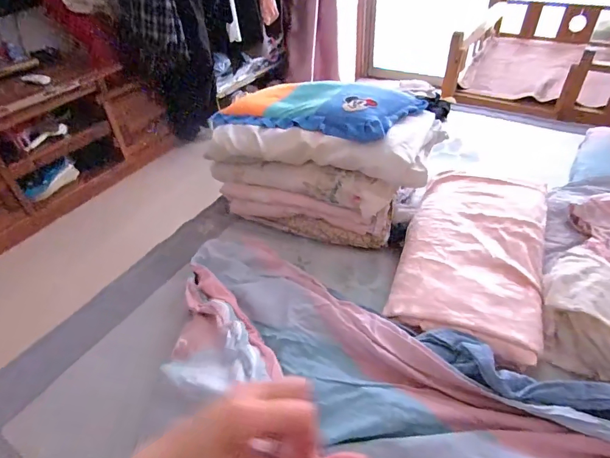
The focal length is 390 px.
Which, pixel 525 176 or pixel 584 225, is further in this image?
pixel 525 176

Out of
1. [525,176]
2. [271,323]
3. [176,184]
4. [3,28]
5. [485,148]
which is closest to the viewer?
[271,323]

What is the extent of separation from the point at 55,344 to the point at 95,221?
141.4cm

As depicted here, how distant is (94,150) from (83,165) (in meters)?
0.092

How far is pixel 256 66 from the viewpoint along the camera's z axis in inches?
96.98

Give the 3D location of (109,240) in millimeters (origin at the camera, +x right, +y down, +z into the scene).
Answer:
(-1080, 62, 2151)

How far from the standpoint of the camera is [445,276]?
799 mm

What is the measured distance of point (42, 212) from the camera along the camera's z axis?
1.803 m

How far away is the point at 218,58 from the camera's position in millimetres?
2140

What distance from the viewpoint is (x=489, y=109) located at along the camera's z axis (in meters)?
1.768

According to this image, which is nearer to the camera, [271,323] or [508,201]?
[271,323]

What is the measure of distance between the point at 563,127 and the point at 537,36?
0.975 m

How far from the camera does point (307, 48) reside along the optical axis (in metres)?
2.562

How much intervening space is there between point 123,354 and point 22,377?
0.180 m

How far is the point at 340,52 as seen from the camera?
107.07 inches

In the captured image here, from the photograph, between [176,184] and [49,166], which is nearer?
[49,166]

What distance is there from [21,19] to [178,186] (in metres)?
1.045

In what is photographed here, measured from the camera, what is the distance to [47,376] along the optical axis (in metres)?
0.771

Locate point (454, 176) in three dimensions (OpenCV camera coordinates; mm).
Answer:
(399, -141, 1042)

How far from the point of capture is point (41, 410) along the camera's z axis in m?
0.732

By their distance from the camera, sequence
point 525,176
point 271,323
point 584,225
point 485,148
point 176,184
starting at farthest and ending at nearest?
point 176,184 > point 485,148 > point 525,176 > point 584,225 > point 271,323

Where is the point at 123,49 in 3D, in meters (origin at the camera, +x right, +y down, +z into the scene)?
(-0.863, -0.854, 1.858)

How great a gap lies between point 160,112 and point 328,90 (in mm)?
1317
